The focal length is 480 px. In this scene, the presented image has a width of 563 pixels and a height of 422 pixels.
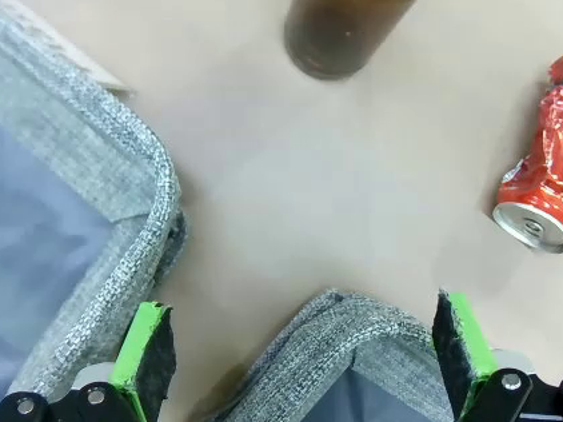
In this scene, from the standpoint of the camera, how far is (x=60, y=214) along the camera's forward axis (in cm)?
24.5

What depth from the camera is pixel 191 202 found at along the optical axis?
0.850 feet

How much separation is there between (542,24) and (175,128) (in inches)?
10.56

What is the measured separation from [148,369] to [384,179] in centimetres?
19.2

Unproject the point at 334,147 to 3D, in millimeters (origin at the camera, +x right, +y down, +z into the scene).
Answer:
(30, -36, 272)

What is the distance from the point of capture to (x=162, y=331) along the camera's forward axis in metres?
0.134

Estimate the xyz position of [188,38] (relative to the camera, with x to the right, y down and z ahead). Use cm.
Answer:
(-5.4, -10.0, 26.5)

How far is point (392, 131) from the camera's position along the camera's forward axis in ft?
0.910

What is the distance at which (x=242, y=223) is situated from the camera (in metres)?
0.262

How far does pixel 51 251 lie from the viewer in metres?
0.243

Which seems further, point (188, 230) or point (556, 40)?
point (556, 40)

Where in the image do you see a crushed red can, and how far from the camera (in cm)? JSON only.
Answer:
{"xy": [559, 155], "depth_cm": 24.9}

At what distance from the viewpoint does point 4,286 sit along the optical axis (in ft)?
0.779

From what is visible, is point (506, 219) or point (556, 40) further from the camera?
point (556, 40)

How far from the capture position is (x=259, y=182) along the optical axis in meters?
0.265

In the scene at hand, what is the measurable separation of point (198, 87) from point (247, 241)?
0.296ft

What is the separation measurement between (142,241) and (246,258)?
4.17 inches

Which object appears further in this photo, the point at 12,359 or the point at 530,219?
the point at 530,219
